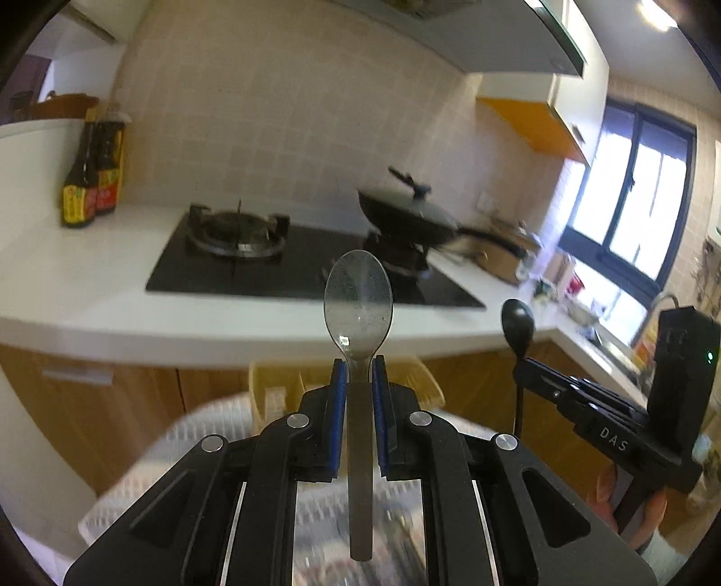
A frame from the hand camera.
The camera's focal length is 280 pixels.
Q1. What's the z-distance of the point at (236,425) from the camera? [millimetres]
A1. Close to 309 mm.

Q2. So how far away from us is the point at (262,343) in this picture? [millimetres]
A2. Somewhere near 319 mm.

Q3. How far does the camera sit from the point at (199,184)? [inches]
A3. It's about 26.1 in away.

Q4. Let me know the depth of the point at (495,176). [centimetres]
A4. About 110.3 cm.

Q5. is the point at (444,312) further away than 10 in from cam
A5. yes

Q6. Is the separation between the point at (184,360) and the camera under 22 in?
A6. yes

